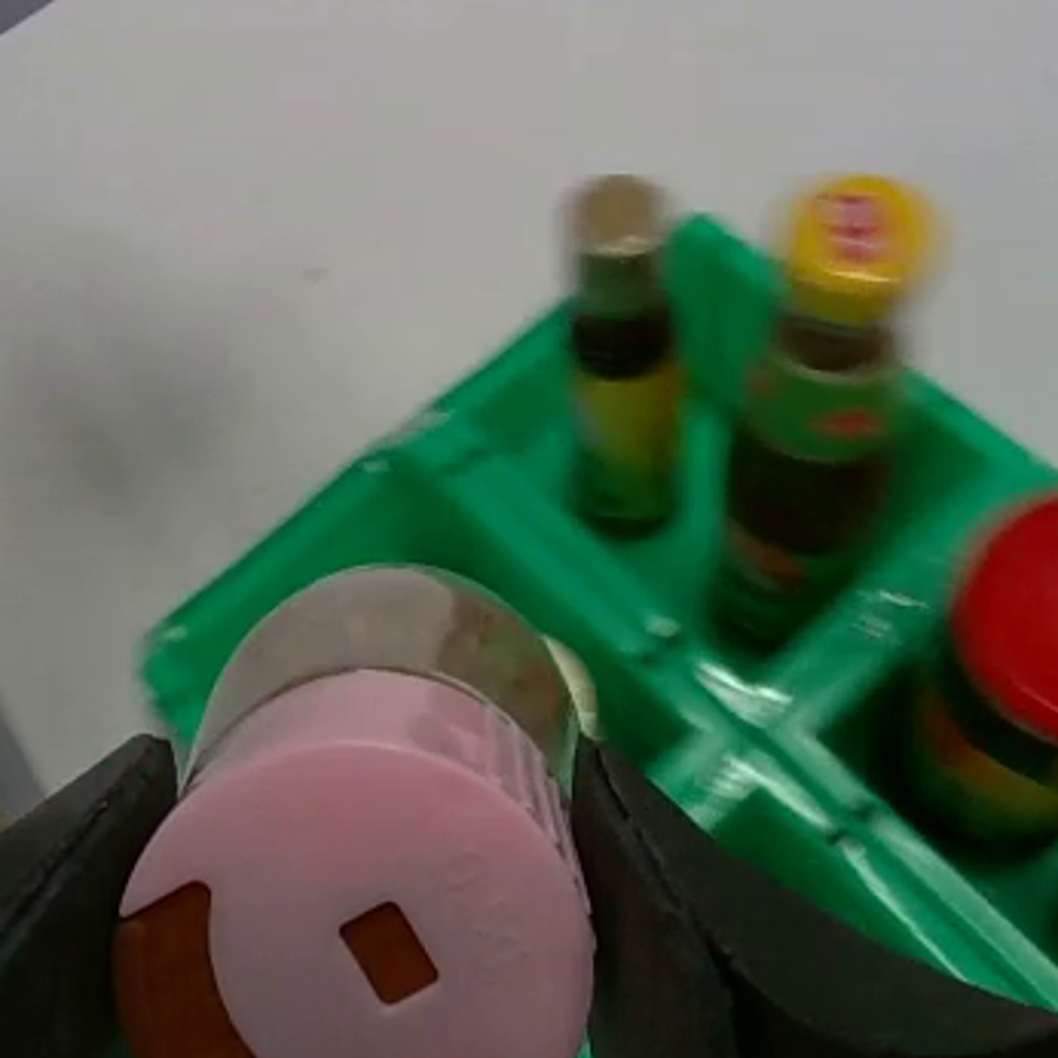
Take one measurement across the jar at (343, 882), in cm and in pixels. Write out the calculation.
Actual size ≈ 4.1 cm
Edges: (129, 882), (579, 882)
Size in the image = 579 − 129 = 450 px
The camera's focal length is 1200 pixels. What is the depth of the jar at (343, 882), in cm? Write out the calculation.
Depth = focal length × actual size / size in the image = 1200 × 4.1 / 450 = 10.9 cm
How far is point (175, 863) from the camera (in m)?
0.11
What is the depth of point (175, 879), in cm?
10.8
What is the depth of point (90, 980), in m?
0.11
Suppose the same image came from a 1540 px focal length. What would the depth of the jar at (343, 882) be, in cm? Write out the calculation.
Depth = focal length × actual size / size in the image = 1540 × 4.1 / 450 = 14.0 cm
